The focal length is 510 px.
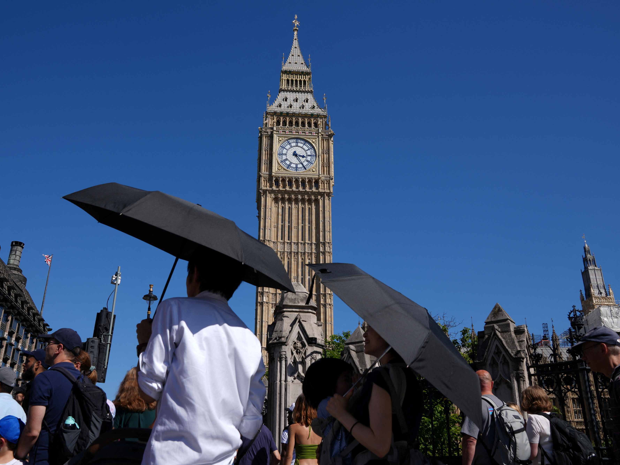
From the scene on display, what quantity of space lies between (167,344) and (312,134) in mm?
56181

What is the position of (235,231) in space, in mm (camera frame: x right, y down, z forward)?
(-412, -5, 2845)

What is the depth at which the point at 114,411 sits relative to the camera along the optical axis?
4937 millimetres

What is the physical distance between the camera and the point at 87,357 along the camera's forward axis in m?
4.37

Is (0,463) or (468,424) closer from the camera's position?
(0,463)

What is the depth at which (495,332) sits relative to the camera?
18.9 feet

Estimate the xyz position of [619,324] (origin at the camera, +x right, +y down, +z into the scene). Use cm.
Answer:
(3732, 1106, 6310)

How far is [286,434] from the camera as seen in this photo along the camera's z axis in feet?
17.6

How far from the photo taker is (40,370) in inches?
179

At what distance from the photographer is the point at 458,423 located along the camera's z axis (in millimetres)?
12378

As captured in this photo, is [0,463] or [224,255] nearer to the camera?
[224,255]

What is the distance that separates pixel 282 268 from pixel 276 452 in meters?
2.45

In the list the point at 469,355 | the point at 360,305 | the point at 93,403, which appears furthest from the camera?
the point at 469,355

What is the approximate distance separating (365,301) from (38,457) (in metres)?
2.44

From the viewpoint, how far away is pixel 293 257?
55189mm

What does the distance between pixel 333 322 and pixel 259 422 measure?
5102 centimetres

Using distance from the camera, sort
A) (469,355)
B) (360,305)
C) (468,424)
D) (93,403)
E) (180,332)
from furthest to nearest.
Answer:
(469,355) > (468,424) > (93,403) > (360,305) > (180,332)

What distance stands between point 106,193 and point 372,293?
169 centimetres

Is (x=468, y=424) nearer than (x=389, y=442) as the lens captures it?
No

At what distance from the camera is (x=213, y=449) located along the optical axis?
7.20 feet

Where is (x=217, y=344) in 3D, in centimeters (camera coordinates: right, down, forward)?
(-43, 52, 237)

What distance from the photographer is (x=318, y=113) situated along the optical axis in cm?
5896

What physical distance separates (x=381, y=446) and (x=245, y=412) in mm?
705
